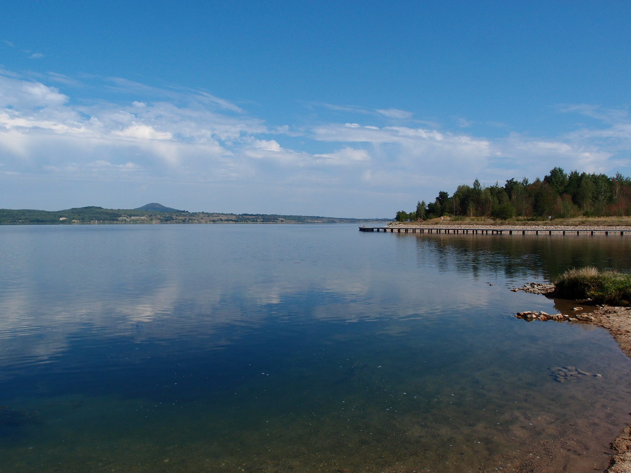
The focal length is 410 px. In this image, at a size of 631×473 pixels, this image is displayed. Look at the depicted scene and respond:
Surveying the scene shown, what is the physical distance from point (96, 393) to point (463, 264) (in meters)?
32.0

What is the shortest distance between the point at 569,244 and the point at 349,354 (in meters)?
58.8

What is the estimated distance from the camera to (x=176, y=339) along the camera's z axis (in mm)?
13609

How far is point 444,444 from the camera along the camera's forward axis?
23.9 feet

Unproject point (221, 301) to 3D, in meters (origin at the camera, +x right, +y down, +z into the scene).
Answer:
(-4.47, 3.11, 19.77)

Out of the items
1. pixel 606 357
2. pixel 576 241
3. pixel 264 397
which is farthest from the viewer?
pixel 576 241

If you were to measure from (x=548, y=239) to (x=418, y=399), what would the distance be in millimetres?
71823

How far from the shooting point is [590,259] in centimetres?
3803

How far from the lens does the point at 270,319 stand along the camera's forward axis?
16.3 m

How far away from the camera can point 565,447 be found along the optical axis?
280 inches

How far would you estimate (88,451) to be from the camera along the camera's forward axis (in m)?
7.18

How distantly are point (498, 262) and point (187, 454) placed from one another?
3556cm

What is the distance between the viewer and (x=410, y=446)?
23.7 ft

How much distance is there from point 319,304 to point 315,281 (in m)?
6.92

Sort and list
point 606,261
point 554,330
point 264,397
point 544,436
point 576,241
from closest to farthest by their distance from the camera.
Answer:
1. point 544,436
2. point 264,397
3. point 554,330
4. point 606,261
5. point 576,241

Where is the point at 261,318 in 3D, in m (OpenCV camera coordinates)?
(-2.15, 3.27, 16.56)

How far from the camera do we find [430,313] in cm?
1722

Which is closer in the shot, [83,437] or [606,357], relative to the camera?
[83,437]

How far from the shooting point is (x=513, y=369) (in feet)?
35.4

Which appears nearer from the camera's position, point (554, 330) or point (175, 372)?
point (175, 372)

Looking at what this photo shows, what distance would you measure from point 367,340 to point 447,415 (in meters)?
5.16

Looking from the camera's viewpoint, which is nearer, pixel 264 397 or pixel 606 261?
pixel 264 397

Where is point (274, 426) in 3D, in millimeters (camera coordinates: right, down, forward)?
(-796, 3651, 7945)
